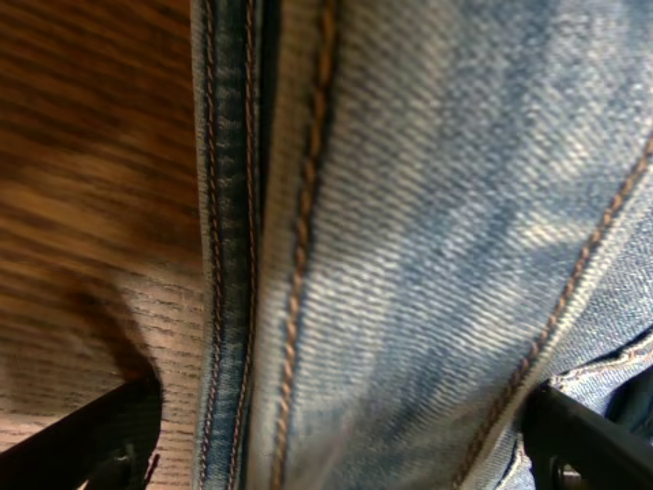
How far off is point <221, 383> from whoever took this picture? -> 3.9 in
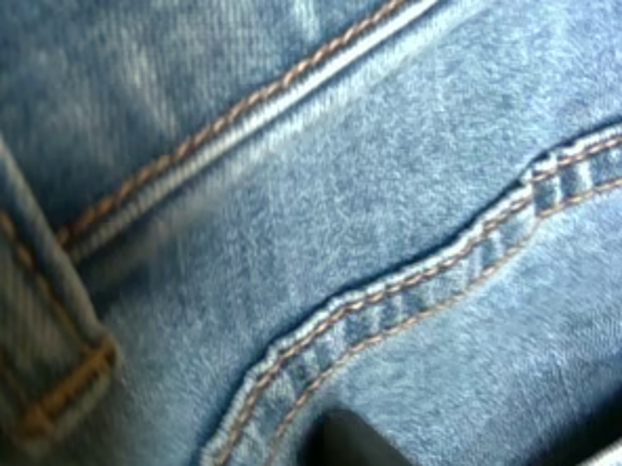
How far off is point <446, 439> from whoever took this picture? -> 4.1 in
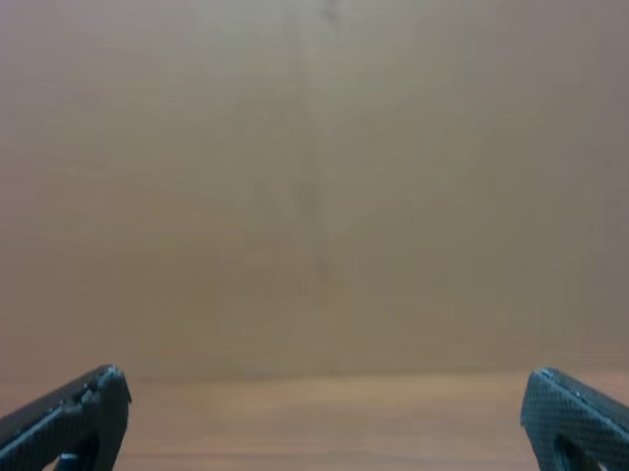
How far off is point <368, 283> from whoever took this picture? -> 23.8 in
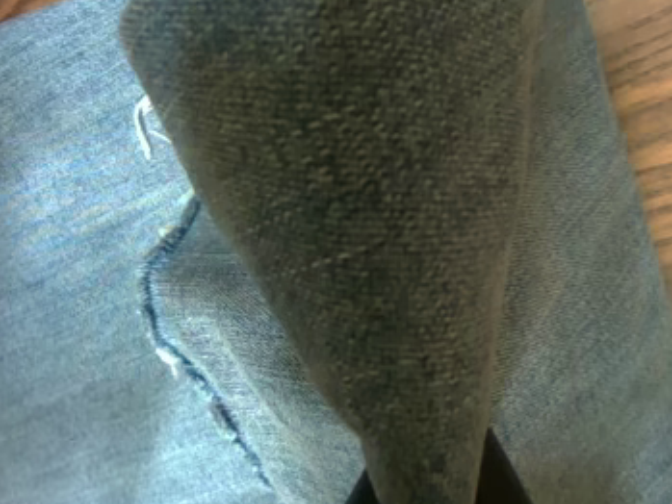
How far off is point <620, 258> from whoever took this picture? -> 6.0 in
